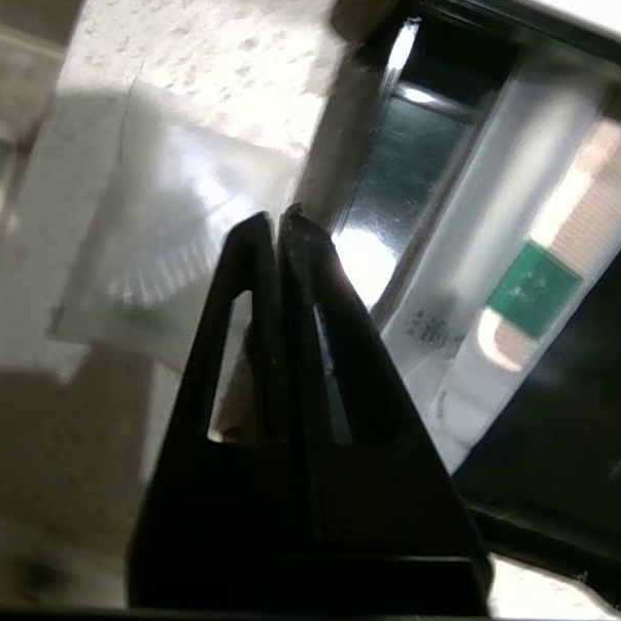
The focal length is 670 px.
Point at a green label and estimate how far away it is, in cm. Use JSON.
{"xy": [538, 283], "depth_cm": 24.3}
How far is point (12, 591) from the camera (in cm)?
25.2
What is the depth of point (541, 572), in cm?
24.8
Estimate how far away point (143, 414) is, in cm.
25.7
